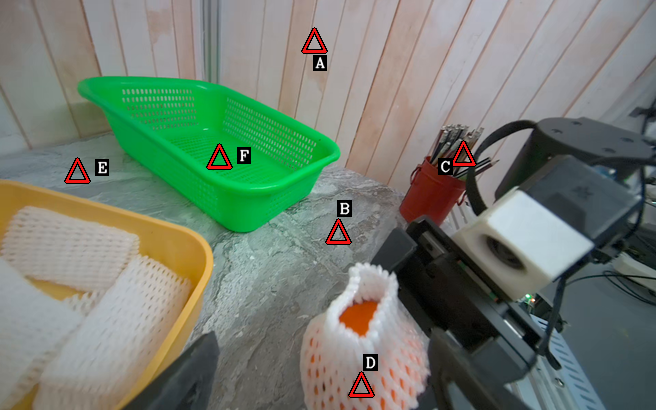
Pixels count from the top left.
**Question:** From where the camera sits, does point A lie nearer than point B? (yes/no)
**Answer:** No.

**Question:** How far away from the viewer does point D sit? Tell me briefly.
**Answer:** About 4 in.

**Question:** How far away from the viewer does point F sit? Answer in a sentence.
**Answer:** I'd say 18 in.

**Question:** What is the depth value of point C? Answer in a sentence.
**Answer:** It's about 15 in away.

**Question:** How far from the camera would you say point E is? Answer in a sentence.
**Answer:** The camera is 13 in from point E.

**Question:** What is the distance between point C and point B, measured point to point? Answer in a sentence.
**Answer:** It comes to 10 in.

